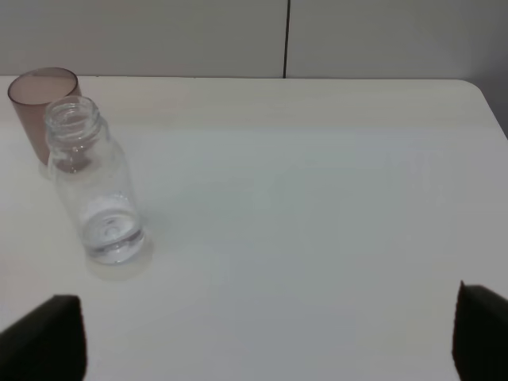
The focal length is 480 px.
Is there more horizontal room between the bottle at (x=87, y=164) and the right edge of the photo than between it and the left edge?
yes
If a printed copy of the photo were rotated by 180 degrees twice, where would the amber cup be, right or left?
left
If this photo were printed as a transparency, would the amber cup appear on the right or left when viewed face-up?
left
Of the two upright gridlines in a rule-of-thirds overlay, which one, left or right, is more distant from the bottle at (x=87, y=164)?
right
